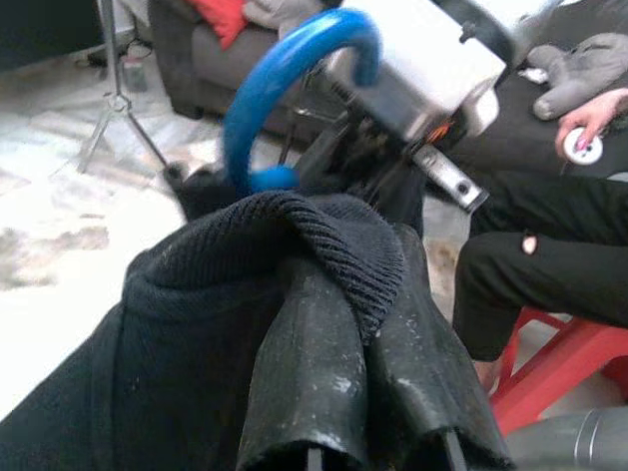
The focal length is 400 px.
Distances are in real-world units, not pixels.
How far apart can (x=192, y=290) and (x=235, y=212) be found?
2.8cm

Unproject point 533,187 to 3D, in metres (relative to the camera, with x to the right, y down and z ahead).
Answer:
(0.453, -0.099, 0.822)

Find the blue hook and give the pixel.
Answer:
(285, 84)

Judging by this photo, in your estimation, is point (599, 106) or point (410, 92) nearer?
point (410, 92)

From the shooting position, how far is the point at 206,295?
0.327 ft

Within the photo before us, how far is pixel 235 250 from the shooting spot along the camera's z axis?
3.57 inches

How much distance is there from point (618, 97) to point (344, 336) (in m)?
0.77

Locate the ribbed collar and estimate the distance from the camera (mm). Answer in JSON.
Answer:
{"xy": [325, 235], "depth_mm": 71}

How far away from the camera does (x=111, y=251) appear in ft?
3.56

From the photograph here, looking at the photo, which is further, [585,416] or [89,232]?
[89,232]

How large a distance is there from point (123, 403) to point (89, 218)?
3.986 feet

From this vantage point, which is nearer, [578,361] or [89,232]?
[578,361]

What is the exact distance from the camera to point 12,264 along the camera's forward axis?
1.01 meters

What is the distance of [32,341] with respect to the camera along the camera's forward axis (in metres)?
0.87

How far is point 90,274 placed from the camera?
1.02 m

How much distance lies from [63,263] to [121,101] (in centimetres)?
45.9

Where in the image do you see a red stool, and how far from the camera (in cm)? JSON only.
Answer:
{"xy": [565, 364], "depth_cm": 68.3}

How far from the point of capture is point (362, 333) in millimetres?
60

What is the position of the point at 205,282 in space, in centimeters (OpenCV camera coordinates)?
(-2.6, 1.2, 9.8)

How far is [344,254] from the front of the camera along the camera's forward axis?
6.9 cm
